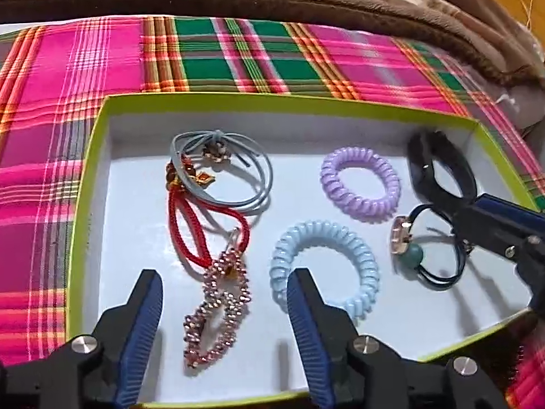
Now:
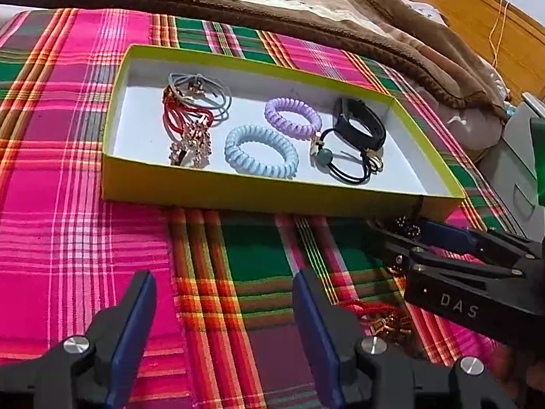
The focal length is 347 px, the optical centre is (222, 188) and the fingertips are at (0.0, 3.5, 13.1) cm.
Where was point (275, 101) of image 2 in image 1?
[333, 157]
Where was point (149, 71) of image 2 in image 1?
[143, 129]
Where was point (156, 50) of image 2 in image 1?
[151, 95]
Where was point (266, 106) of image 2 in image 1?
[322, 168]
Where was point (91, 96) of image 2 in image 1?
[59, 184]
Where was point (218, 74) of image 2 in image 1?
[248, 121]
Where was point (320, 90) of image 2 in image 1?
[391, 125]
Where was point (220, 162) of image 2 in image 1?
[265, 306]
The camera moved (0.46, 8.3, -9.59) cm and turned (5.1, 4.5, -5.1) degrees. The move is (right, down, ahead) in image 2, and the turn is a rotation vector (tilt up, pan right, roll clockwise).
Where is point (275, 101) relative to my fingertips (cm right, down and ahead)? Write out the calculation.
Match in image 1: (333, 157)
Lens distortion: small
Corrected for the turn = (333, 157) rotated by (-5.1, -4.5, 5.1) degrees = (304, 197)
Shift in y = 197 - 101 = 96 px
Pixels from centre = 197 - 188 = 9 px
Depth = (focal length * move down - pixels from centre * move ahead) / shift = (347 * 8.3 - 9 * (-9.59)) / 96 = (2880.1 - (-86.31)) / 96 = 2966.41 / 96 = 30.9 cm
Right of the camera ~ 4.8 cm
Down from the camera ~ -8.0 cm
Offset = (right, down, depth) - fingertips = (4.8, -8.0, 30.9) - (0.0, 3.5, 13.1) = (4.8, -11.5, 17.8) cm
Between the fingers? no
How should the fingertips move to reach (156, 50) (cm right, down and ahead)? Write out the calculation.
Match in image 1: (151, 95)
Lens distortion: too large to triangulate
Depth ~ 28.1 cm
Right of the camera ~ -5.7 cm
Down from the camera ~ -12.0 cm
Offset = (right, down, depth) - fingertips = (-5.7, -12.0, 28.1) - (0.0, 3.5, 13.1) = (-5.7, -15.5, 15.0) cm
Between the fingers? no
